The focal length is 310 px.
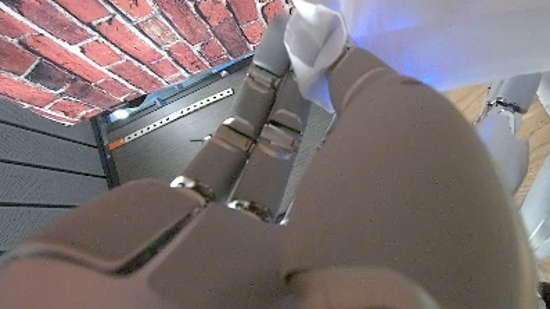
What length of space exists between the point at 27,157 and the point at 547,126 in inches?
82.18

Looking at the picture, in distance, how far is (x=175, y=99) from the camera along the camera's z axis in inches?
87.66

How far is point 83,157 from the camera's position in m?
2.138

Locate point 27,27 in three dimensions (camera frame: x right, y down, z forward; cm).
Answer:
(-46.3, -22.6, 67.6)

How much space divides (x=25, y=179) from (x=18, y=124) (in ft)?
0.894

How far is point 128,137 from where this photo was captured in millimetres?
2298

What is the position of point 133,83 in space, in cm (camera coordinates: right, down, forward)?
(-38.4, -18.4, 94.3)

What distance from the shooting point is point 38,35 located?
70.1cm

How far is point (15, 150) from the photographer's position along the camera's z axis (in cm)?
170.2

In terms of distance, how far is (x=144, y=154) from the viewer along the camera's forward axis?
2.237 metres

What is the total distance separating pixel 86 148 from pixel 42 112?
1.394 m

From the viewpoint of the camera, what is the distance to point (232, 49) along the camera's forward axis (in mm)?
933

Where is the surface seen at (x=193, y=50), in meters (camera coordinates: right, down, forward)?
(-0.213, -0.262, 0.889)

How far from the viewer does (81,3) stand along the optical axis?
66.1 centimetres

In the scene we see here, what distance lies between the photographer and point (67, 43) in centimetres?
74.2
